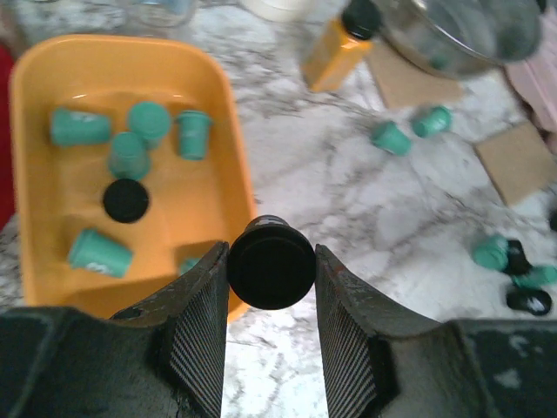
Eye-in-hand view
- What depth would a depth sensor at the camera report for the spot at (298, 283) (cm)? Leave out the unit.
= 13.7
- The spot at (225, 163) to the spot at (298, 283), how far (cm)? Leave out the unit.
= 20.3
- what is distance of the spot at (258, 62) to the camera
[cm] Leave out the unit.
= 40.3
